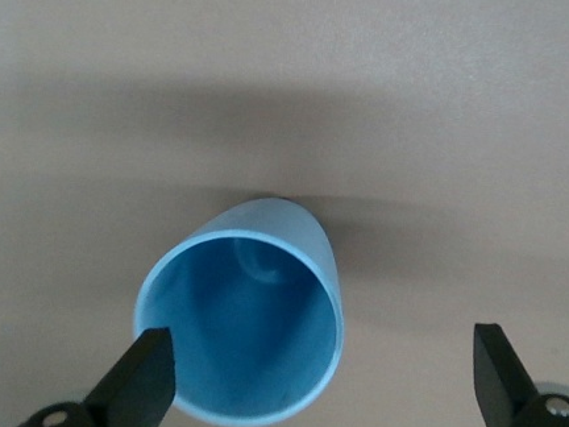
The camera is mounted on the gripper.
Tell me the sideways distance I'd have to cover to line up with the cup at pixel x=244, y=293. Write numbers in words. Left five centimetres.
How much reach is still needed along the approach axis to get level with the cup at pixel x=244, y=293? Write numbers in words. Eleven centimetres.
